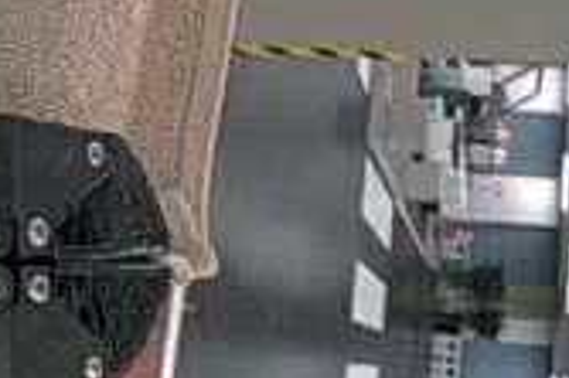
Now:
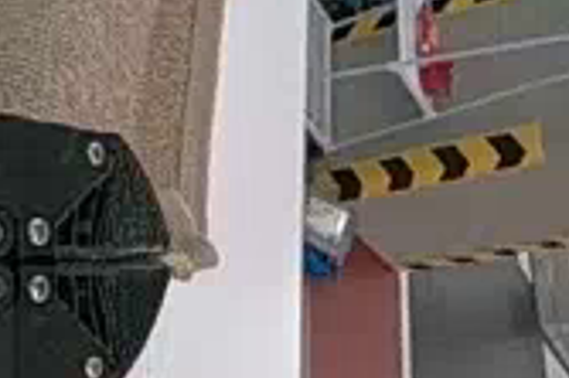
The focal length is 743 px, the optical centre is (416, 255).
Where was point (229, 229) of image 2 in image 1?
out of view
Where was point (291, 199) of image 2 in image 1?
out of view
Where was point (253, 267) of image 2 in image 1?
out of view
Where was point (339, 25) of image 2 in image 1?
out of view
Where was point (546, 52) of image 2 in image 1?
out of view
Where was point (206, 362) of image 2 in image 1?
out of view
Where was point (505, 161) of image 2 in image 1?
out of view
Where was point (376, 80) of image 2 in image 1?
out of view
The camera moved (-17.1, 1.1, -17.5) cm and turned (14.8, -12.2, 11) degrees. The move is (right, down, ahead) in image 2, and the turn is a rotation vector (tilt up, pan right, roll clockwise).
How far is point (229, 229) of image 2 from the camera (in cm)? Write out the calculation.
Match in image 1: out of view, so can't triangulate
Depth by eye ≈ 51.4 cm
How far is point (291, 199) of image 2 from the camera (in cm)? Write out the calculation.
Match in image 1: out of view, so can't triangulate
Depth by eye ≈ 60.9 cm
